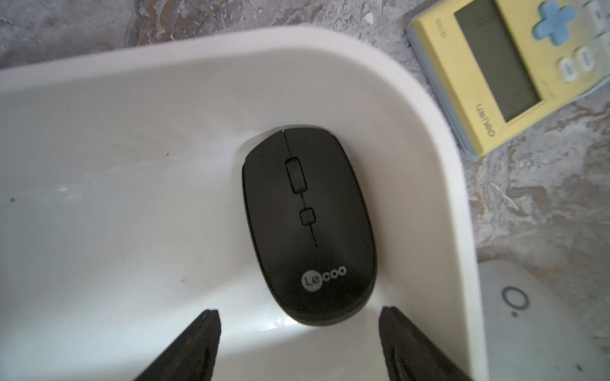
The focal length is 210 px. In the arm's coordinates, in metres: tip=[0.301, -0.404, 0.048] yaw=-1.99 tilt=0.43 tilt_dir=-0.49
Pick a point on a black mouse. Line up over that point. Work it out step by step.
Black mouse: at (306, 209)
Spot straight below the gripper: (299, 315)
Error right in the picture ≈ 0.003 m
Error up in the picture ≈ 0.044 m
Picture right, in the arm's axes = (cos(yaw), sin(yaw)) = (cos(-1.99), sin(-1.99)) = (-0.407, -0.913)
Picture up, in the arm's axes = (-sin(yaw), cos(yaw)) = (0.913, -0.407)
Move = error right * picture right + error up * picture up = 0.003 * (-0.407, -0.913) + 0.044 * (0.913, -0.407) = (0.039, -0.021) m
New position = tip + move = (0.301, -0.404) + (0.039, -0.021) = (0.340, -0.425) m
Length of the move = sqrt(0.039^2 + (-0.021)^2) = 0.044 m
Lined up already (within 0.02 m)? 0.044 >= 0.02, so no
